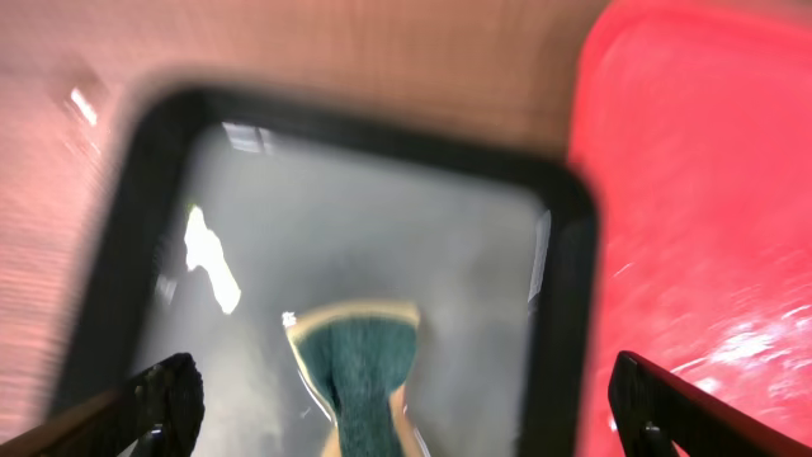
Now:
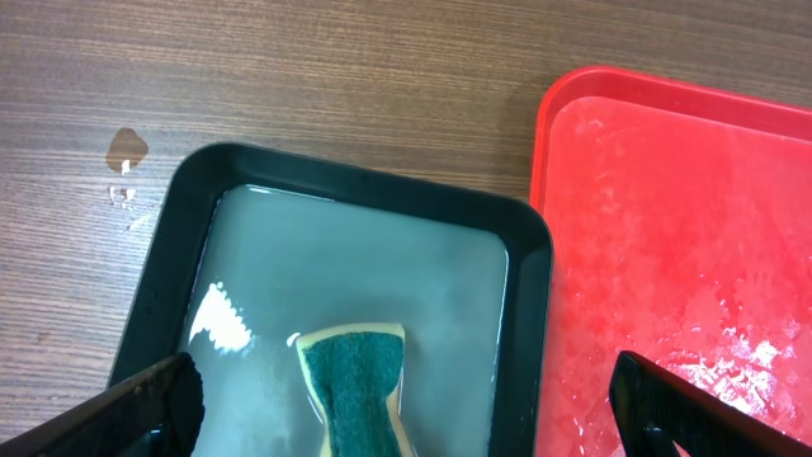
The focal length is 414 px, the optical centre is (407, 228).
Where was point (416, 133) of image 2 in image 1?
[435, 70]
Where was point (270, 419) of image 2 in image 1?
[256, 412]
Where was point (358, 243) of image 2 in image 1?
[362, 202]
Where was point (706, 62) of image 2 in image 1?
out of view
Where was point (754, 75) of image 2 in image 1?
out of view
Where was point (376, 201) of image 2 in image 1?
[385, 151]
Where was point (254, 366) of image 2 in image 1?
[237, 350]
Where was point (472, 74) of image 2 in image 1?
out of view
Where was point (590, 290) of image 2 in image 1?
[639, 264]
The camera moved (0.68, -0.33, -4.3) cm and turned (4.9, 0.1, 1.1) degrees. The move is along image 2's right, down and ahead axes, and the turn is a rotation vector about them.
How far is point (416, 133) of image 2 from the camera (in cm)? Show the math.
Same point in image 1: (435, 70)
Lens distortion: small
With the camera's turn undone = (435, 70) rotated by (-4.9, -0.1, -1.1) degrees = (431, 109)
Disparity in y = 109 - 133 = -24 px
Pixels from centre = 109 - 228 = -119 px
Depth = (focal length * move down - pixels from centre * move ahead) / disparity = (414 * (-0.33) - (-119) * (-4.3)) / (-24) = (-136.62 - 511.7) / (-24) = -648.32 / (-24) = 27.0 cm
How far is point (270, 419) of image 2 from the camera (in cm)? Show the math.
Same point in image 1: (256, 412)
Lens distortion: small
With the camera's turn undone = (256, 412) rotated by (-4.9, -0.1, -1.1) degrees = (253, 459)
Disparity in y = 459 - 419 = 40 px
Pixels from centre = 459 - 228 = 231 px
Depth = (focal length * move down - pixels from centre * move ahead) / disparity = (414 * (-0.33) - 231 * (-4.3)) / 40 = (-136.62 - (-993.3)) / 40 = 856.68 / 40 = 21.4 cm
